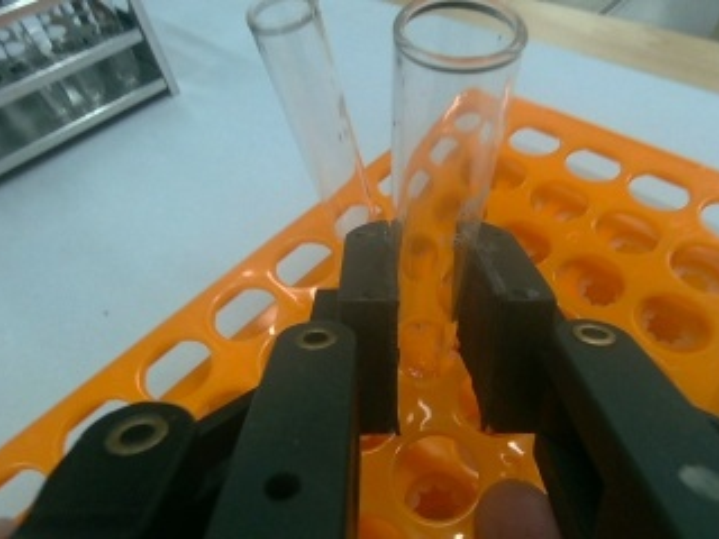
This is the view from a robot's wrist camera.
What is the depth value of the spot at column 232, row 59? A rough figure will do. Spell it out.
thirty-three centimetres
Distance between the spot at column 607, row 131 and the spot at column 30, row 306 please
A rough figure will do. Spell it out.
twenty-four centimetres
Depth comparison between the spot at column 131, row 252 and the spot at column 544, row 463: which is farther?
the spot at column 131, row 252
